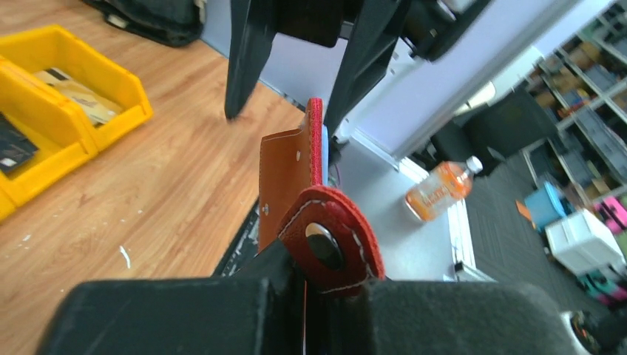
Which is nearer in depth, the spot at (51, 302) or the spot at (124, 217)?
=> I'd say the spot at (51, 302).
How far from the camera would you say the spot at (121, 80) is, in mm?
=> Maybe 505 millimetres.
the depth at the spot at (602, 113), in mm?
=> Around 4136 millimetres.
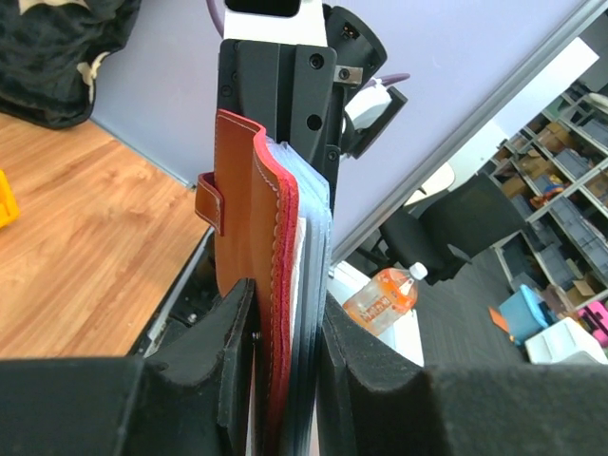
Which is nearer in depth, the spot at (538, 325) or the spot at (605, 208)?
=> I'd say the spot at (538, 325).
How far from the camera would you say the spot at (559, 216) is, in mm?
=> Maybe 4664 millimetres.
the depth at the spot at (53, 66), in mm?
=> Around 666 millimetres.
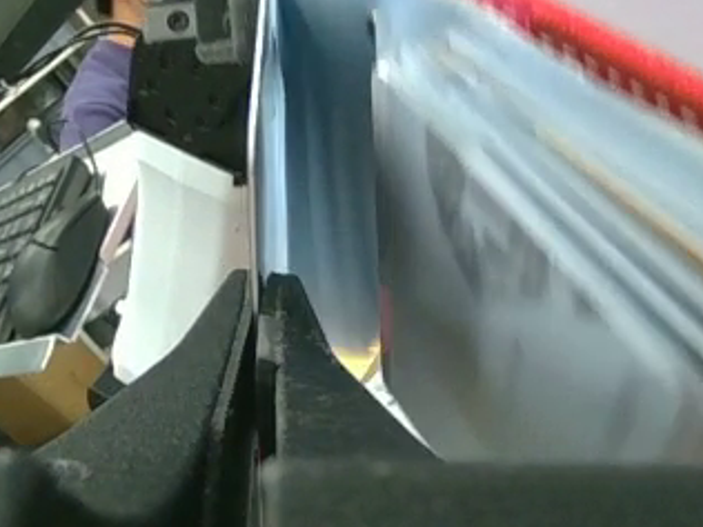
Which is nearer in depth, the spot at (372, 281) or the spot at (32, 138)?
=> I'd say the spot at (372, 281).
How far from the camera would you say the spot at (666, 434) is, in mm?
=> Maybe 128 millimetres.
the depth at the spot at (530, 12), in mm?
=> Around 114 millimetres.
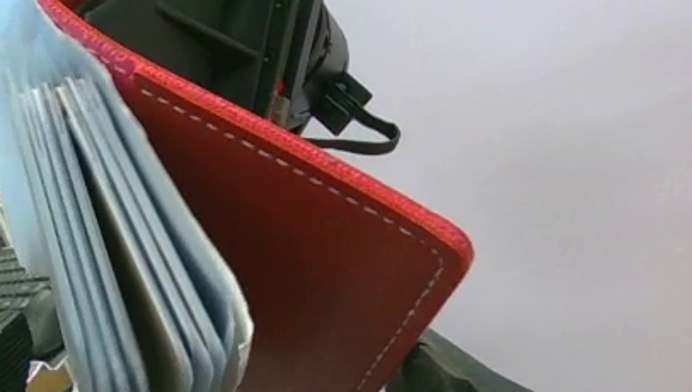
Which is nearer in depth, the spot at (138, 159) or the spot at (205, 2)?
=> I'd say the spot at (138, 159).
How far from the camera would you say the spot at (508, 26) is, in mm?
=> Maybe 610 millimetres.
the depth at the spot at (278, 23), in mm?
=> Around 241 millimetres.
